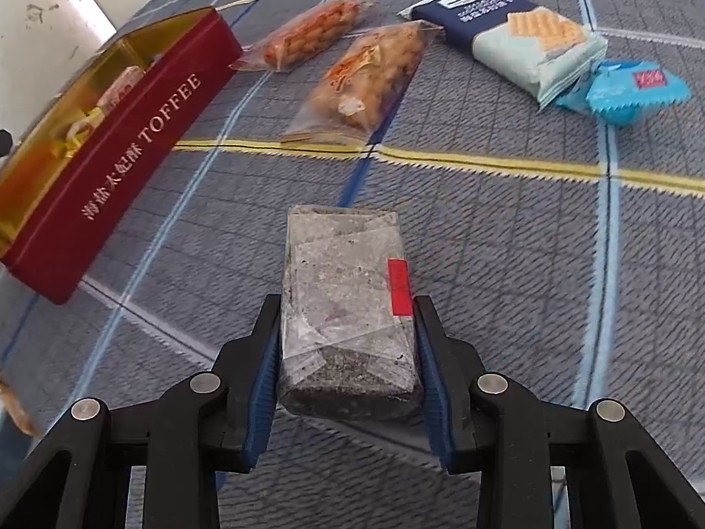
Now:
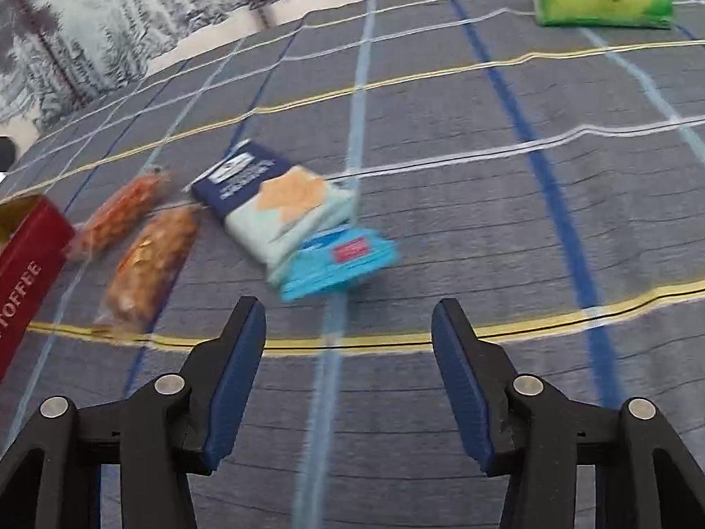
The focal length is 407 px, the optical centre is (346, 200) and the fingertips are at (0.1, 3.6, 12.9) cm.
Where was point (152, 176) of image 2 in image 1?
out of view
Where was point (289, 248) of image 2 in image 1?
[557, 73]
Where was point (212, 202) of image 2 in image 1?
[449, 23]
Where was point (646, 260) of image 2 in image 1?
out of view
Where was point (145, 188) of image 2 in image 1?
[346, 8]
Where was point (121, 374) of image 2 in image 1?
[330, 188]
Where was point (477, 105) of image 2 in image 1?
[691, 4]
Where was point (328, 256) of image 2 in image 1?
[628, 79]
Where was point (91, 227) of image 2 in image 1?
[277, 40]
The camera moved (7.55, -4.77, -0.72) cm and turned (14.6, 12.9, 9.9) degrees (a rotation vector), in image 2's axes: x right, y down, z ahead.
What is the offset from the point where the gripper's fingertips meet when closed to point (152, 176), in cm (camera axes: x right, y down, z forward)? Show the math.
Match in image 1: out of view, so can't triangulate
Depth ≈ 29.5 cm
Right of the camera ≈ -15.3 cm
Down from the camera ≈ -1.9 cm
Offset = (right, down, depth) - fingertips = (-15.3, -1.9, 29.5) - (0.1, 3.6, 12.9) = (-15.4, -5.5, 16.6) cm
If I closed now, would that point be between the fingertips? no
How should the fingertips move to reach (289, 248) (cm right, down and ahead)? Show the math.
Match in image 1: (557, 73)
Lens distortion: too large to triangulate
Depth ≈ 19.1 cm
Right of the camera = (x - centre x) · depth / focal length = (289 - 346) · 19.1 / 407 = -2.7 cm
Down from the camera = (y - centre y) · depth / focal length = (248 - 200) · 19.1 / 407 = 2.3 cm
Offset = (right, down, depth) - fingertips = (-2.7, 2.3, 19.1) - (0.1, 3.6, 12.9) = (-2.8, -1.3, 6.2) cm
If I closed now, would that point be between the fingertips? no
